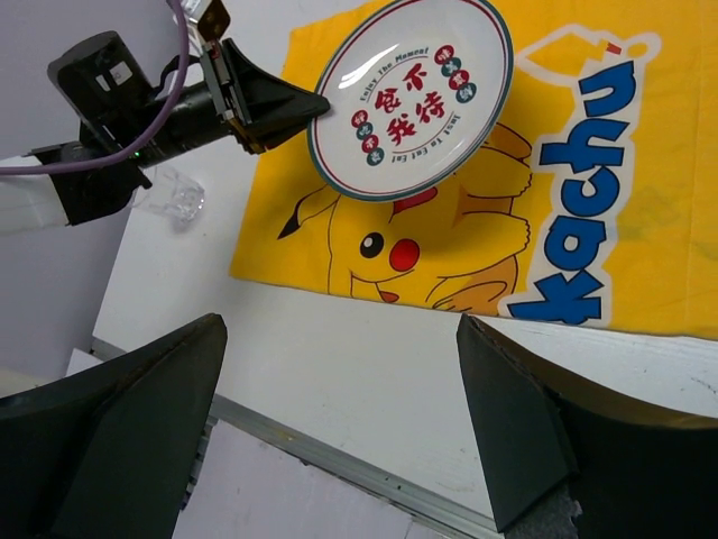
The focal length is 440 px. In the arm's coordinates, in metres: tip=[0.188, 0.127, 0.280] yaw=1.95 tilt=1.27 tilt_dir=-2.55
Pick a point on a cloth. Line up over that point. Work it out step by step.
Cloth: at (579, 219)
Where the gripper would land: (534, 381)
Error right in the image ≈ 0.053 m
Error up in the image ≈ 0.131 m
Image right, in the arm's axes = (cos(yaw), sin(yaw)) = (cos(1.95), sin(1.95)) = (-0.370, 0.929)
Image up, in the arm's axes = (-sin(yaw), cos(yaw)) = (-0.929, -0.370)
Move = error right * image right + error up * image up = 0.053 * (-0.370, 0.929) + 0.131 * (-0.929, -0.370) = (-0.141, 0.001) m
Goal = tip + move = (0.188, 0.127) + (-0.141, 0.001) = (0.047, 0.128) m
Distance to move = sqrt((-0.141)^2 + 0.001^2) = 0.141 m
Already lined up (within 0.02 m)? 0.141 >= 0.02, so no
